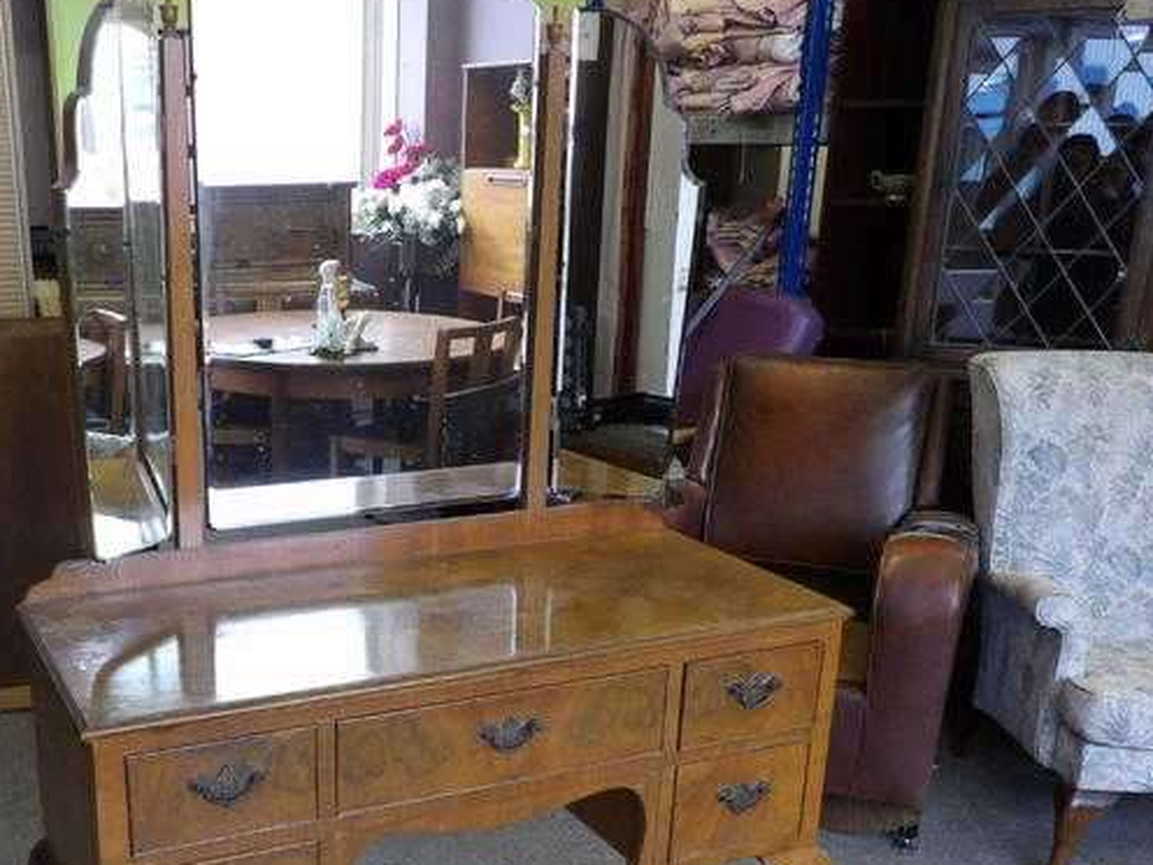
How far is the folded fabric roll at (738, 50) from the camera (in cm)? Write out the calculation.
Edges: (680, 49), (801, 47)
Real size ≈ 36.9 cm
Size in pixels = √((801 − 680)² + (49 − 47)²) = 121 px
Focal length ≈ 1320 px
Distance = focal length × real size ÷ size in pixels = 1320 × 36.9 ÷ 121 = 402.5 cm
